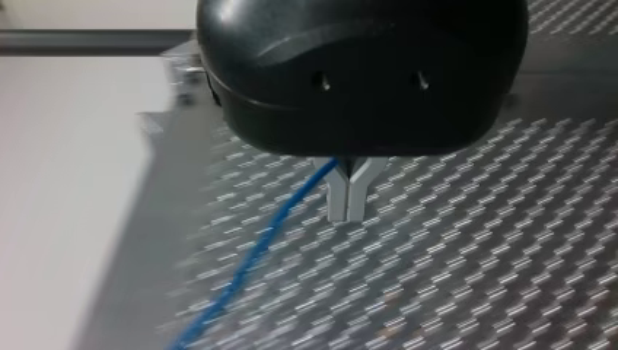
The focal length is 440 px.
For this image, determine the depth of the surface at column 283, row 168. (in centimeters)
32.5 cm.
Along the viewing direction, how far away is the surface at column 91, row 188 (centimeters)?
34.4 cm.
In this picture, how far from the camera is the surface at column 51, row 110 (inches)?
16.4 in.
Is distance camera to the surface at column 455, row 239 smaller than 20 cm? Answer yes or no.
No.
